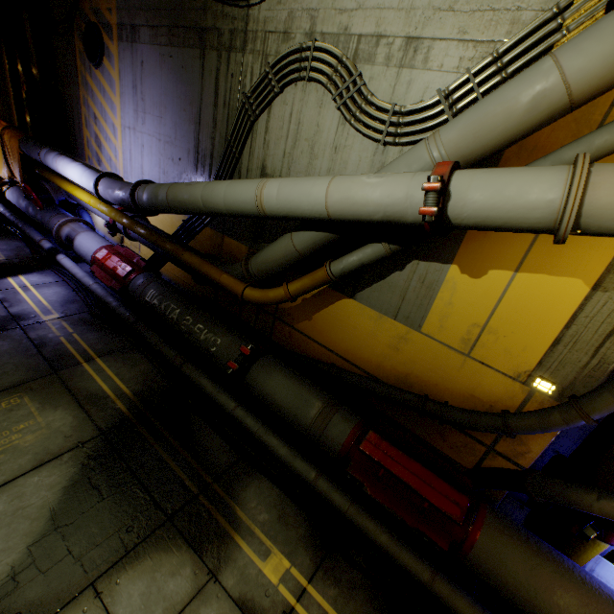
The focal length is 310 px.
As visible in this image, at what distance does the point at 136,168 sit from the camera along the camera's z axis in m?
7.35

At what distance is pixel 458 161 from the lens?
2691mm

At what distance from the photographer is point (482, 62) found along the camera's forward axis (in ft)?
10.2

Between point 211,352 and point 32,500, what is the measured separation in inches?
104

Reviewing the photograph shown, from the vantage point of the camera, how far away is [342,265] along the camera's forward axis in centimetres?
391

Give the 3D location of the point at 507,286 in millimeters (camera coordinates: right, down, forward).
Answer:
(2300, -237, 3529)

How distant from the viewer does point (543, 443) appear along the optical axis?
3.71 m

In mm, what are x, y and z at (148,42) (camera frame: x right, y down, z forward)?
(-3115, -5186, 6023)

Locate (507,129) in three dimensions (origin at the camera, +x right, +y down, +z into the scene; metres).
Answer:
(1.73, -1.53, 2.65)

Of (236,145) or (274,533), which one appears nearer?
(274,533)

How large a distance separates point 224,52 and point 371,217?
14.1 feet

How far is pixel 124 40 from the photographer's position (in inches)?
253

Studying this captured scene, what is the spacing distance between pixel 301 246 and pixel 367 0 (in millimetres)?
2957

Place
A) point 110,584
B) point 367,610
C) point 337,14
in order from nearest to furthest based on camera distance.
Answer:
point 110,584 → point 367,610 → point 337,14

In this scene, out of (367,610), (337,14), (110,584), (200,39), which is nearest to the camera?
(110,584)

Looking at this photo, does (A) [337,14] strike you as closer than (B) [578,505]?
No

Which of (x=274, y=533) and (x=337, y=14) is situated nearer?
(x=274, y=533)

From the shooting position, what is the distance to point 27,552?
2.86 meters

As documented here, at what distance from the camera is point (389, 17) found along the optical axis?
3545 mm

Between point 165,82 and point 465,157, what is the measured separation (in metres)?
6.08

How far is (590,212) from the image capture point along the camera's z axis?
6.90 ft

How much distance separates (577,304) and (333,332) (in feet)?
10.2

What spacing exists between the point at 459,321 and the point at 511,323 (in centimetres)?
56
